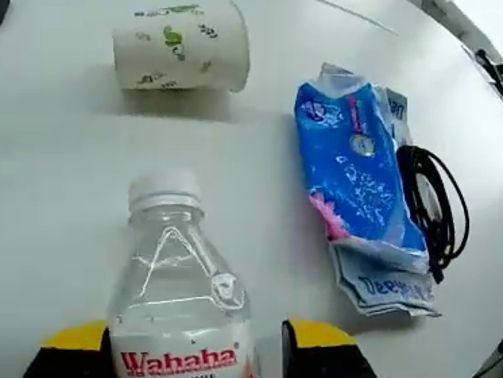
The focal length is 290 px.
<question>Could you work out the distance between the white worktop at (x=16, y=201) and the paper cup at (x=178, y=46)?</question>
<answer>about 5.1 in</answer>
<question>Could you work out the distance between the blue packet at (x=353, y=181) and the point at (x=413, y=34)?</question>
<answer>about 25.9 in</answer>
<question>Could you work out the distance between the point at (x=427, y=118) and the point at (x=177, y=332)?</question>
<answer>about 15.4 in</answer>
